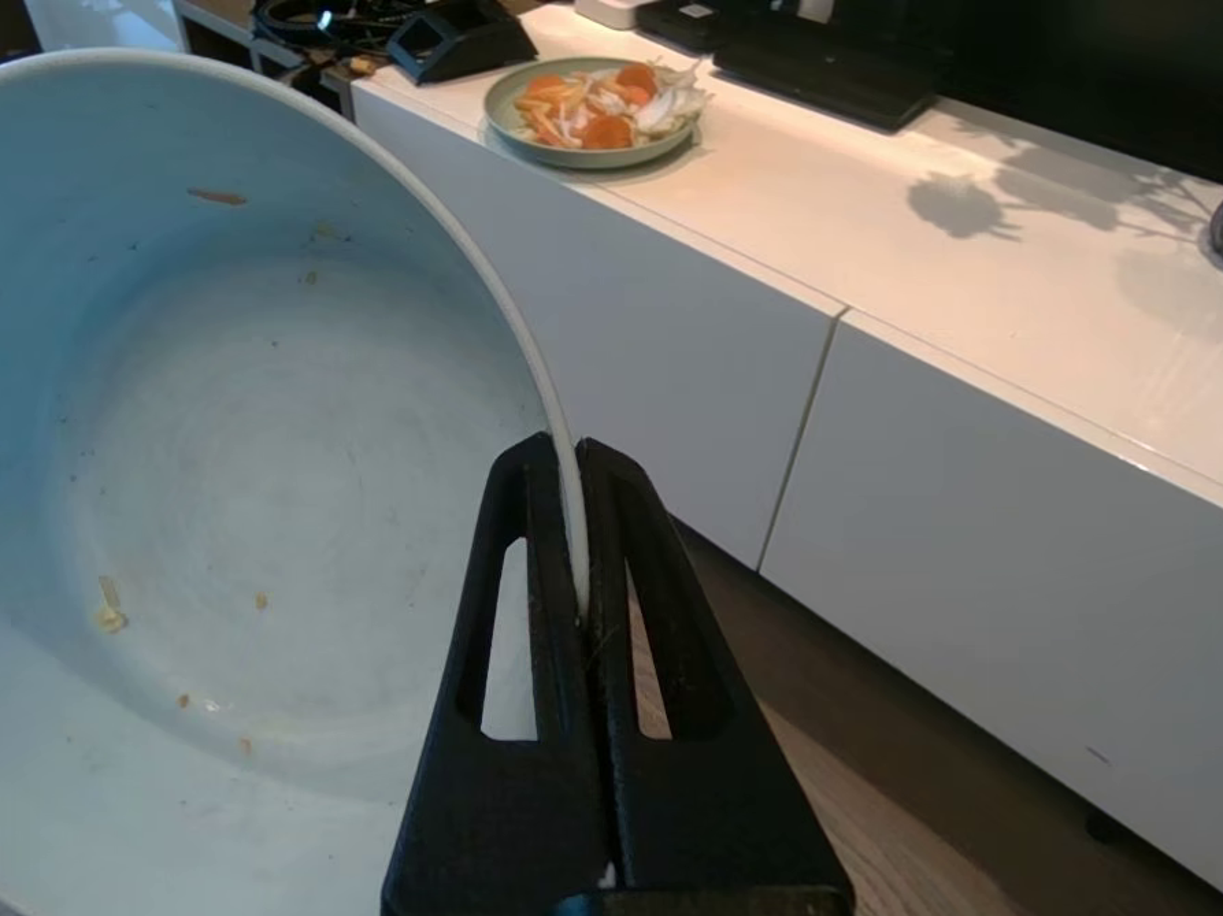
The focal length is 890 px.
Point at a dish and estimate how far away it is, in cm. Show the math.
Pixel: (586, 111)
Edges: (486, 113), (699, 113)
Span in pixels = 699 - 486 = 213 px
Real span ~ 19.0 cm
Depth = focal length * real span / span in pixels = 890 * 19.0 / 213 = 79.4 cm
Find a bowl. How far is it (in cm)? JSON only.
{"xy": [501, 114], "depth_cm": 80.5}
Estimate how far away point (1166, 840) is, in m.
0.646
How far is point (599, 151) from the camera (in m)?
0.738
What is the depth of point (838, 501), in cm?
71.0
